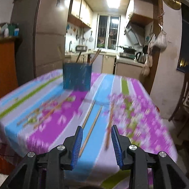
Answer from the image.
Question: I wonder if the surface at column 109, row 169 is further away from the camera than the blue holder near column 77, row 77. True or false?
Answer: false

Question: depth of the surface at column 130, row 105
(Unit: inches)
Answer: 16.5 inches

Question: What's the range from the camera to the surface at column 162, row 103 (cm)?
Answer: 142.8 centimetres

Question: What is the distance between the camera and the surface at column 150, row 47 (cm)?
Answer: 122.3 centimetres

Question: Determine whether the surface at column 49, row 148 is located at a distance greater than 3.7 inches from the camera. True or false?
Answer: true

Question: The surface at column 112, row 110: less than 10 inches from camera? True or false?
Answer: false

